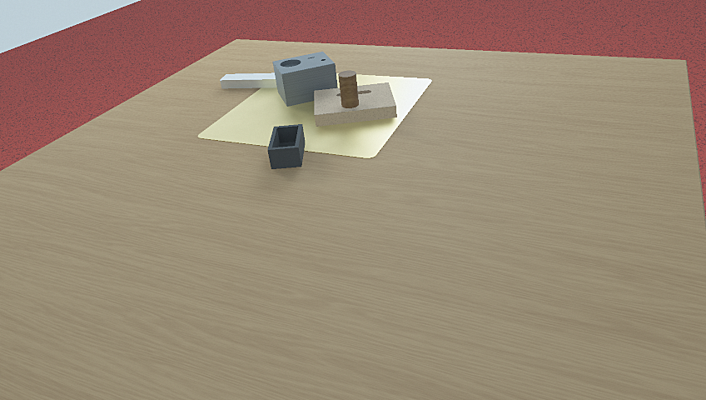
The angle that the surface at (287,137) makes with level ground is 90°.
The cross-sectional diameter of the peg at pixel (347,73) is 3 centimetres.
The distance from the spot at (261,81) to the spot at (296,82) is 13 centimetres.
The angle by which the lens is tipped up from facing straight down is 57°.
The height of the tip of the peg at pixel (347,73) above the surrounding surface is 5 centimetres.
